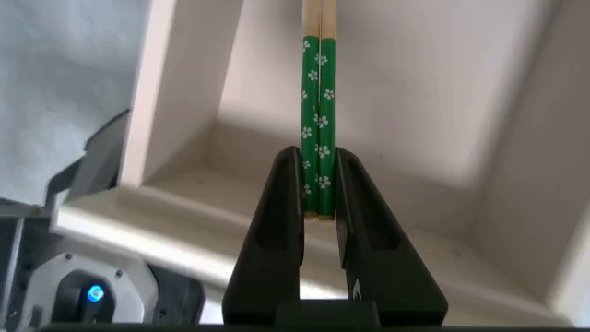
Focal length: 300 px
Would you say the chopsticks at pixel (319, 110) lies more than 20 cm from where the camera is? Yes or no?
No.
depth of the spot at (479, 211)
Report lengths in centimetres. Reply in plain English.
From where the picture was taken, the spot at (479, 211) is about 32.5 cm away.
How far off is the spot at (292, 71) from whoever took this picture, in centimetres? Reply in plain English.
Relative to the camera, the spot at (292, 71) sits at a depth of 33.5 cm.
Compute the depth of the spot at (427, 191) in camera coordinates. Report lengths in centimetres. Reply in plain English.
Seen from the camera, the spot at (427, 191) lies at a depth of 34.5 cm.
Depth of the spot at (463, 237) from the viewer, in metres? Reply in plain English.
From the viewpoint of this photo, the spot at (463, 237) is 0.341 m away.
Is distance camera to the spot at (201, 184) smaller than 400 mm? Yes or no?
Yes.
